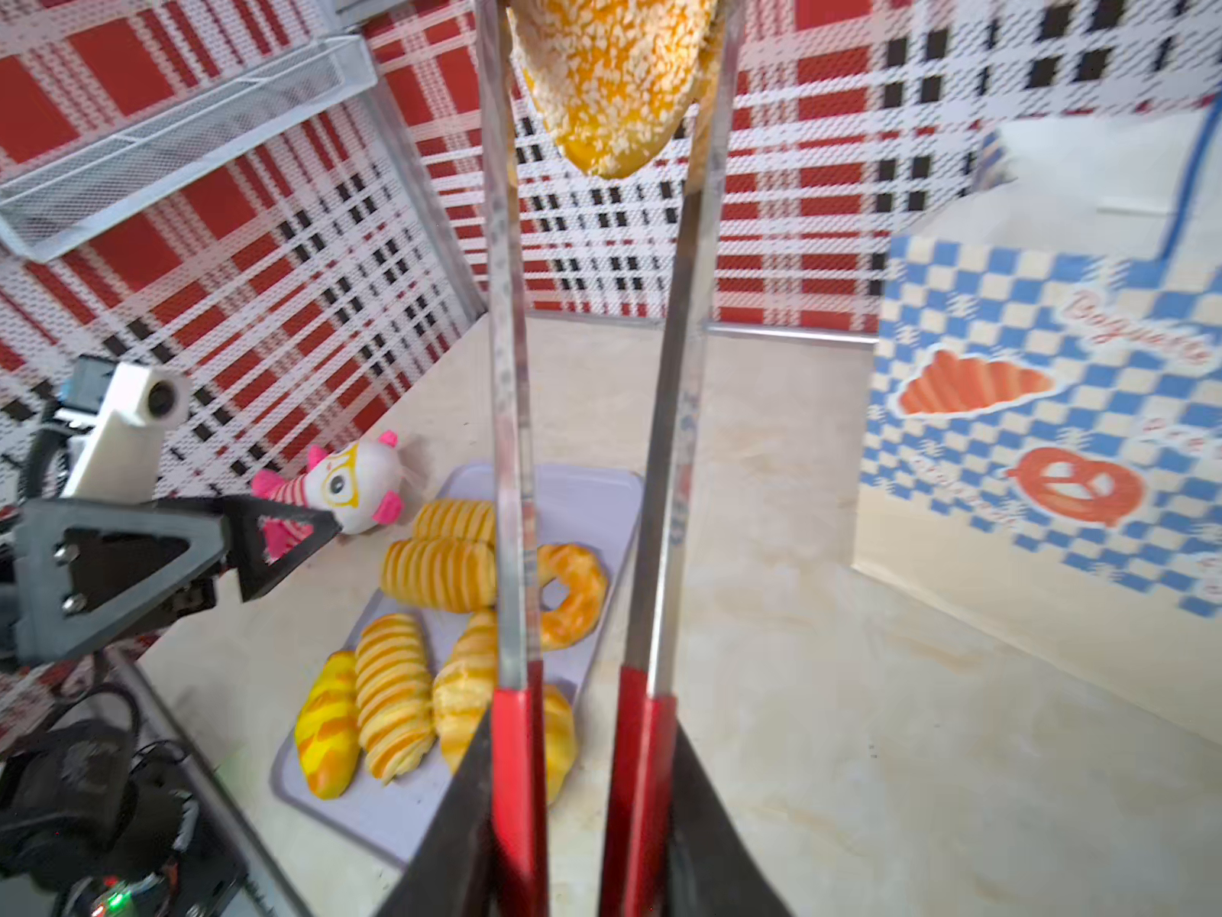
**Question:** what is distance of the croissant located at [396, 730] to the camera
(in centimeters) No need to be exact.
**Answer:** About 42 cm from the camera.

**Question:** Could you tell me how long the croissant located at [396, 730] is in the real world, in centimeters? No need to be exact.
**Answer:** I'd guess 13 cm.

